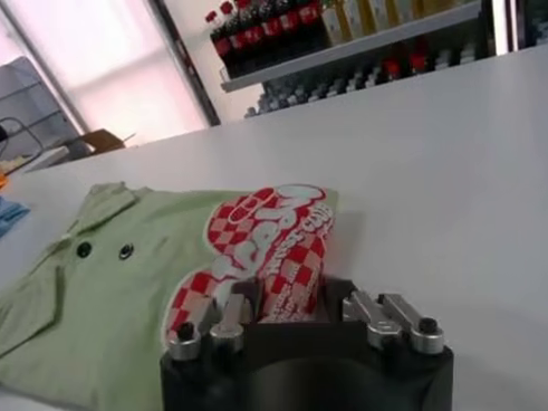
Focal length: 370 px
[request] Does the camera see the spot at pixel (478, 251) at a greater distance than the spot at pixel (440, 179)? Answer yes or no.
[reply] No.
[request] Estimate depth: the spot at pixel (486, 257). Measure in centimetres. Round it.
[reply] 21 centimetres.
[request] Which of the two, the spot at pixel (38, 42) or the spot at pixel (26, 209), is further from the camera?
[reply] The spot at pixel (38, 42).
